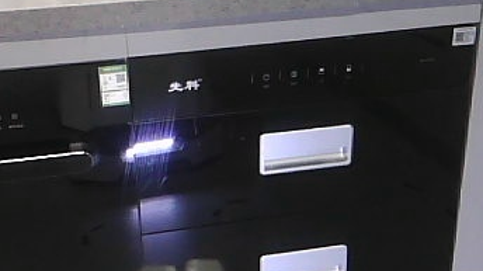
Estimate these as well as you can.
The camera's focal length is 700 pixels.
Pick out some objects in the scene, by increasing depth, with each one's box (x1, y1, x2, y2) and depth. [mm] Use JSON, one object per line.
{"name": "small white object", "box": [452, 25, 477, 46], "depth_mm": 1145}
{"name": "small white object", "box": [258, 125, 354, 176], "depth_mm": 1173}

